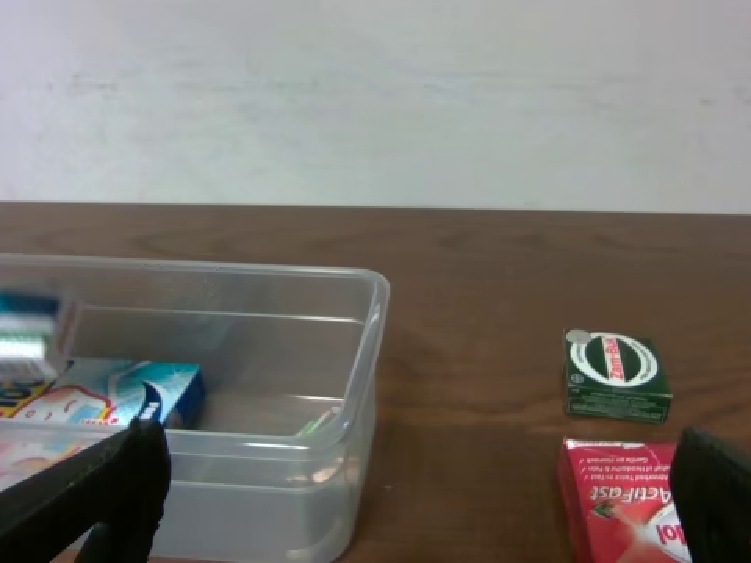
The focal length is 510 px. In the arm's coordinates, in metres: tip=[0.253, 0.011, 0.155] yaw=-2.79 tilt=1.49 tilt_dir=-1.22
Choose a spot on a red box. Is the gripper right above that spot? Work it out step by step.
Red box: at (628, 501)
Spot straight below the gripper: below the picture
Gap right in the picture ≈ 0.090 m
Gap up in the picture ≈ 0.088 m
Picture right, in the arm's axes = (cos(yaw), sin(yaw)) = (cos(-2.79), sin(-2.79)) = (-0.939, -0.344)
Picture up, in the arm's axes = (-sin(yaw), cos(yaw)) = (0.344, -0.939)
Move = gap right × picture right + gap up × picture up = 0.090 × (-0.939, -0.344) + 0.088 × (0.344, -0.939) = (-0.054, -0.114) m
Goal = tip + move = (0.253, 0.011) + (-0.054, -0.114) = (0.199, -0.103) m
Length of the move = √((-0.054)² + (-0.114)²) = 0.126 m
Lined up (within 0.02 m)? 0.126 ≥ 0.02, so no
